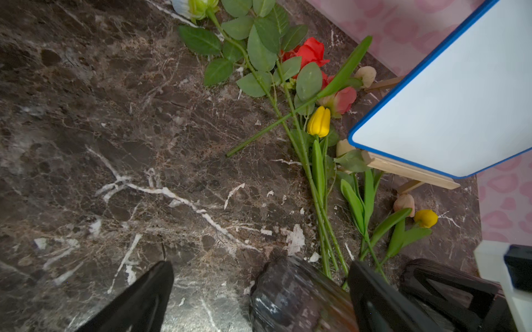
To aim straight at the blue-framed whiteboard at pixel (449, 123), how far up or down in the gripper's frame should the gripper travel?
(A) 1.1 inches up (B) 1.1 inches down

A

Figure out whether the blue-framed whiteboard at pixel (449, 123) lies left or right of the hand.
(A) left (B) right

B

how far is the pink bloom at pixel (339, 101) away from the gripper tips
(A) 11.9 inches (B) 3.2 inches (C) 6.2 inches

A

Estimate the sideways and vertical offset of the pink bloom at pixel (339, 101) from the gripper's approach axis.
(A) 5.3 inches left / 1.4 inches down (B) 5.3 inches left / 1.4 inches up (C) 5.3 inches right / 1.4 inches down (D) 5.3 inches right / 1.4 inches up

D

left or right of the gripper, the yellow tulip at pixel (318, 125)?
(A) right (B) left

A

